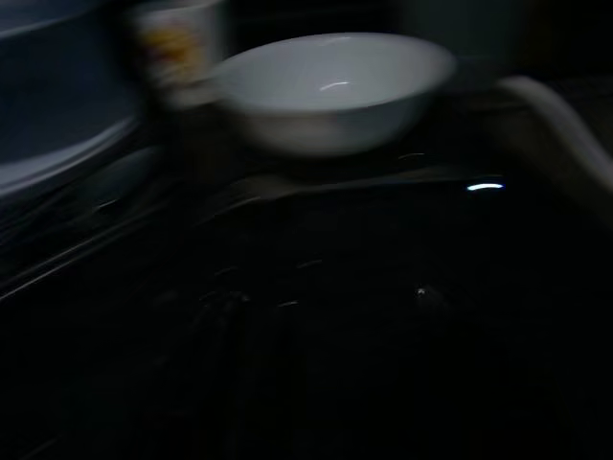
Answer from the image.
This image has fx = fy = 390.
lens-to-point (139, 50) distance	35 cm
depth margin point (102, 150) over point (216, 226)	7 cm
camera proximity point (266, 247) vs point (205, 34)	point (266, 247)
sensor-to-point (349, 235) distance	21 cm
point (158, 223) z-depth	24 cm
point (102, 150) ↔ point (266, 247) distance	18 cm
